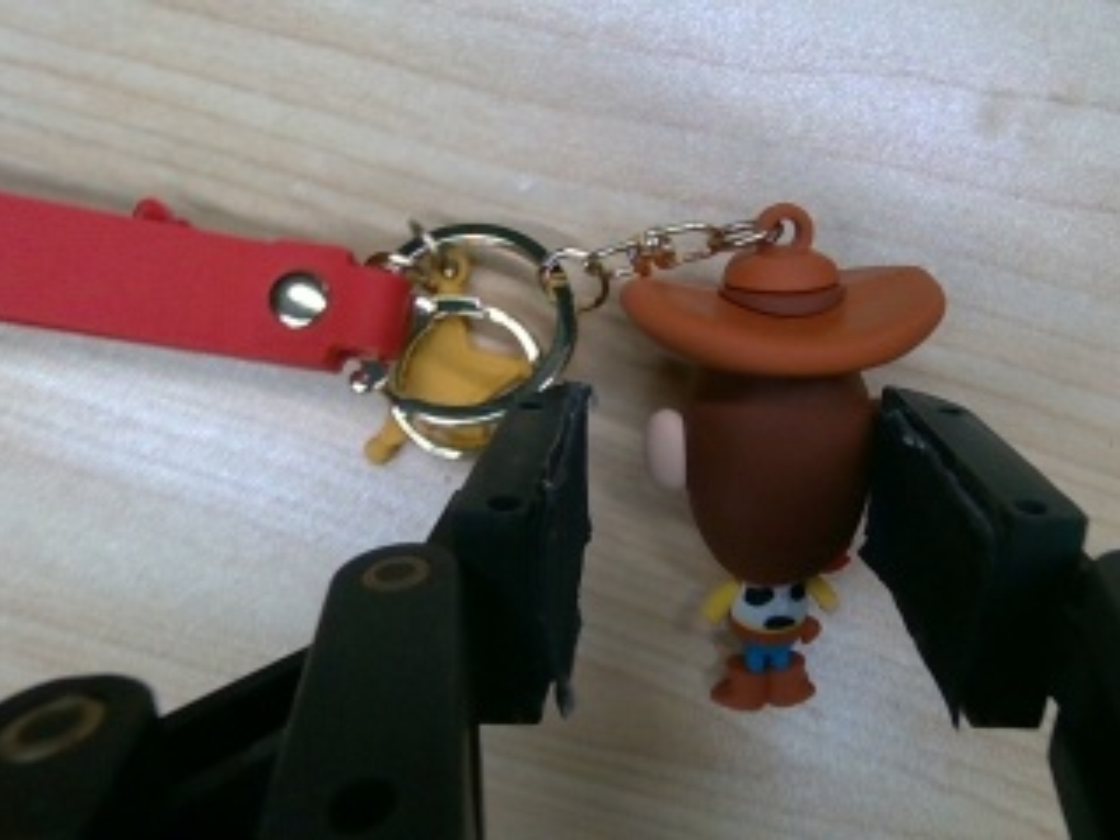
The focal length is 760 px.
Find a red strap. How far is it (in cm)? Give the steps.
Location: (152, 281)
Edges: (154, 340), (173, 219)
Apparent span = sqrt((173 - 154)**2 + (340 - 219)**2) = 122 px
True span ~ 1.6 cm
Distance from the camera = focal length * true span / apparent span = 760 * 1.6 / 122 = 10.0 cm
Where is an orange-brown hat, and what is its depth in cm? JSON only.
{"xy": [799, 320], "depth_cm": 8.3}
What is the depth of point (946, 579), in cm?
7.9
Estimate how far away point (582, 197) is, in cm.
11.5
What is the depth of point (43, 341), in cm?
11.3
